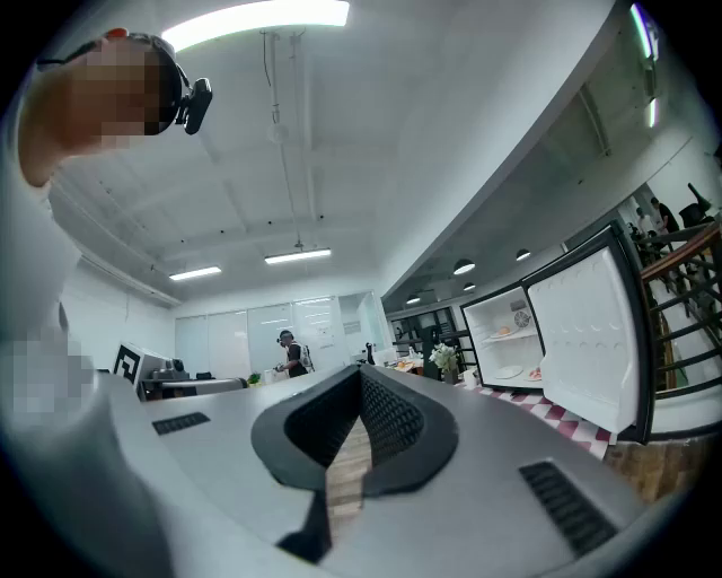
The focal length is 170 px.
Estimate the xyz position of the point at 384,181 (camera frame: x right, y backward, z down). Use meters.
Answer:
(0.400, -2.812, -1.890)

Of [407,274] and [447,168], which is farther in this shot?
[407,274]

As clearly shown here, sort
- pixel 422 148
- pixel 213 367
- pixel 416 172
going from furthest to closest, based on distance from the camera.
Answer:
pixel 213 367, pixel 416 172, pixel 422 148

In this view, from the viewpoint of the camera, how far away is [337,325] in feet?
12.579

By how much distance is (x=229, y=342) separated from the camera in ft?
10.713

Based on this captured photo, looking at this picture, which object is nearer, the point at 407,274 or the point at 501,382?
the point at 501,382

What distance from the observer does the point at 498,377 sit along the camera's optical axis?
666 mm

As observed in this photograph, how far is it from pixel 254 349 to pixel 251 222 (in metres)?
2.717

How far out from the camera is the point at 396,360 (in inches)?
86.76

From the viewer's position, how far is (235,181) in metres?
2.094

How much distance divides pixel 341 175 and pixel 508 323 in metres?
2.962

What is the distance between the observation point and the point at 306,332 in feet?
11.983

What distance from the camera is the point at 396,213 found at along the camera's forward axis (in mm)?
2861

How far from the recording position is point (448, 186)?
1.605 meters

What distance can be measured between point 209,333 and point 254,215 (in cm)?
300.8

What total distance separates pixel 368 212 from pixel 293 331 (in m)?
3.079

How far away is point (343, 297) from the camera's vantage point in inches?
166.11

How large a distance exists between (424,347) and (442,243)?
1.375 meters

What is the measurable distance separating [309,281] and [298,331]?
1190 mm

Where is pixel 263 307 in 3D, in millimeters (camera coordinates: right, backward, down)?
(-2300, -3643, 525)

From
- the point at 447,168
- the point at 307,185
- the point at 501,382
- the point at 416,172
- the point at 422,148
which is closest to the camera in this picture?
the point at 501,382

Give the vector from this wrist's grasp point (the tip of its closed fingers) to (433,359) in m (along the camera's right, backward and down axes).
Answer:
(0.521, -1.009, 0.481)

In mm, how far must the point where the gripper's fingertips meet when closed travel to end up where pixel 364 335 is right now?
4437

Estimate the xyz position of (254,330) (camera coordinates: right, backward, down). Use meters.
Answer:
(-2.452, -3.449, 1.028)

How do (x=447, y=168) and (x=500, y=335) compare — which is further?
(x=447, y=168)

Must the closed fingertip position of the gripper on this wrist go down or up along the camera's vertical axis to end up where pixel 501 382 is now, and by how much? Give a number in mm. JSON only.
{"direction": "down", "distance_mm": 415}

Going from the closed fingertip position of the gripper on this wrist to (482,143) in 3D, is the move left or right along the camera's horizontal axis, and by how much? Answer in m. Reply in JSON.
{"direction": "right", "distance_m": 1.061}
